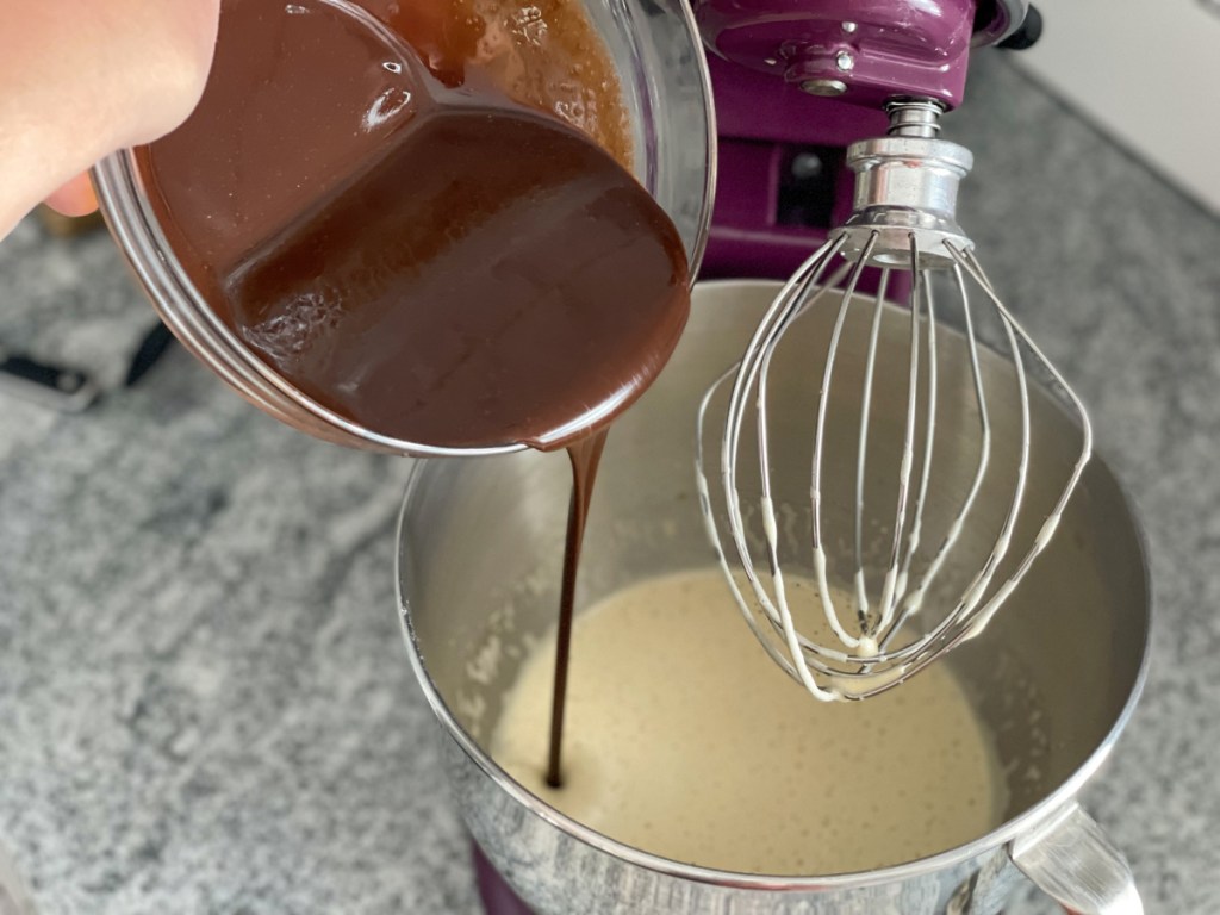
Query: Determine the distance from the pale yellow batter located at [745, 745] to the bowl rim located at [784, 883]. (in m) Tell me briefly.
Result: The distance is about 0.195 m.
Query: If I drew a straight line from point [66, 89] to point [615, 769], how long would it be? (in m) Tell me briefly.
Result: Roughly 0.337 m.
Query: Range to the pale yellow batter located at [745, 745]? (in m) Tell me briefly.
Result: Maybe 0.689 m.
